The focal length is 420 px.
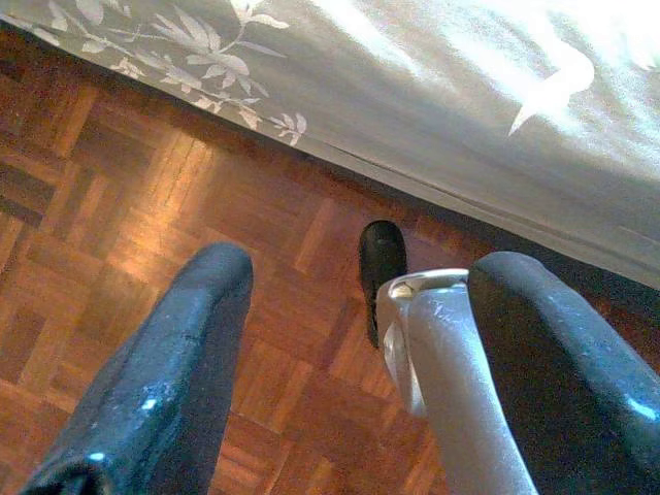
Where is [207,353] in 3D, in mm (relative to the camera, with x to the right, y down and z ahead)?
(-19, 17, 66)

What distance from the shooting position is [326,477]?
68.9 cm

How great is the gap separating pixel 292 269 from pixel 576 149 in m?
0.481

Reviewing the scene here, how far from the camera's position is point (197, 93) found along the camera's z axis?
17.52 inches

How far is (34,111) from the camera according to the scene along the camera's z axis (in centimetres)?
68.3

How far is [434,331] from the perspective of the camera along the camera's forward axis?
21.2cm

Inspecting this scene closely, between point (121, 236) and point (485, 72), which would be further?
point (121, 236)

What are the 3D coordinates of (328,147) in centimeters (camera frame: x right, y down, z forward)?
(-0.1, -10.4, 43.7)

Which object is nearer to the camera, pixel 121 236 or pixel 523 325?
pixel 523 325

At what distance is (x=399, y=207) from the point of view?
2.141ft

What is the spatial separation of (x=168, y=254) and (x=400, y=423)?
0.473 m

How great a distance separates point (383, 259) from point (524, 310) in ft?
1.780

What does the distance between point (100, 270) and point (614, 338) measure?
2.489 feet

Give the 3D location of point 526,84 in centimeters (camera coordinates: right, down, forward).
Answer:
(11.3, -9.3, 23.4)

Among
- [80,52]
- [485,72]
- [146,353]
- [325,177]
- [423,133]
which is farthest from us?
[325,177]

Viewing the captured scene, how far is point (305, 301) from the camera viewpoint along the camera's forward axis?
673mm

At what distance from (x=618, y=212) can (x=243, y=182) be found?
0.515 m

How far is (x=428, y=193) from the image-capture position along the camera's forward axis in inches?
16.68

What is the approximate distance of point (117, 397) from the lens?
0.180 feet

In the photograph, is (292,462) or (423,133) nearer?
(423,133)

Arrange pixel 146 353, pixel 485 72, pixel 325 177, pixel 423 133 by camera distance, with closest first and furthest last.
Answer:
pixel 146 353
pixel 485 72
pixel 423 133
pixel 325 177

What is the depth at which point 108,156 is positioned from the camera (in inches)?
26.73
